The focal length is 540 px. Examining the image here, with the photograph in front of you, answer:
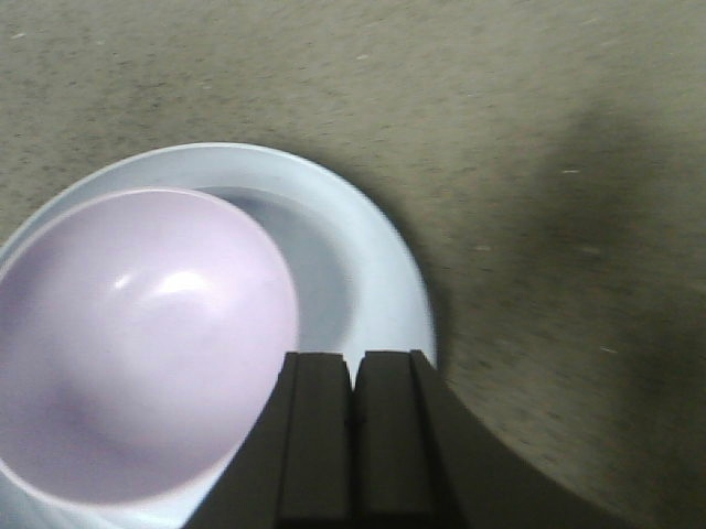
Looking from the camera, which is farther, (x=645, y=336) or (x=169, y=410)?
(x=645, y=336)

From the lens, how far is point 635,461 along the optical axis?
258 millimetres

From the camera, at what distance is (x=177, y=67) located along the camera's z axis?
0.347 metres

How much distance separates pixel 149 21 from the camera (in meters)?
0.361

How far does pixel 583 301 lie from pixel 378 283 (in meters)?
0.108

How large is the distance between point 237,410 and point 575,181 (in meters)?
0.221

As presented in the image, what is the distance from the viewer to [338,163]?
1.041 ft

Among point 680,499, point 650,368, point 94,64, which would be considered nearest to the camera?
point 680,499

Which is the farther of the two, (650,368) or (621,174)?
(621,174)

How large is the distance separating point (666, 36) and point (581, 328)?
0.208 m

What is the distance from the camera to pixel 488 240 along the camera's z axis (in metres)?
0.300

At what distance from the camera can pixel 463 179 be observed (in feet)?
1.031

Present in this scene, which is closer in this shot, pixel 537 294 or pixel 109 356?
pixel 109 356

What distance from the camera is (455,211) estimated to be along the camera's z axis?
306 millimetres

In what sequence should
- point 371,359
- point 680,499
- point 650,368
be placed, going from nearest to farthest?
point 371,359 < point 680,499 < point 650,368

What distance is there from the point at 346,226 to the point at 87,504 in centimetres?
16.0

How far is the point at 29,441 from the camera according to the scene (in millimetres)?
218

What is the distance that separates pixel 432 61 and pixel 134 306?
229mm

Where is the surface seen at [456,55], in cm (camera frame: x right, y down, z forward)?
(6.5, -12.1, 34.9)

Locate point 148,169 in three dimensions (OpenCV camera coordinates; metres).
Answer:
(-0.107, -0.041, 0.289)

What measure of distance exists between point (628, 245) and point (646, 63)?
127 mm

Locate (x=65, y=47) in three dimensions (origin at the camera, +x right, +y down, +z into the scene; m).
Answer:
(-0.184, -0.127, 0.354)

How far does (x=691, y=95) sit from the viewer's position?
33.6 cm
